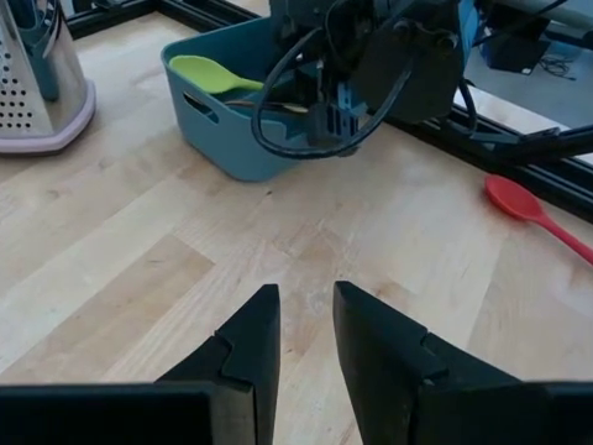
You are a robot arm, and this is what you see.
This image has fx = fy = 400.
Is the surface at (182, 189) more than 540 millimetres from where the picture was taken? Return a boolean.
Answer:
false
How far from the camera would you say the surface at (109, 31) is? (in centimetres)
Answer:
50.7
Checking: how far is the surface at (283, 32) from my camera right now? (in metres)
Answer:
0.313
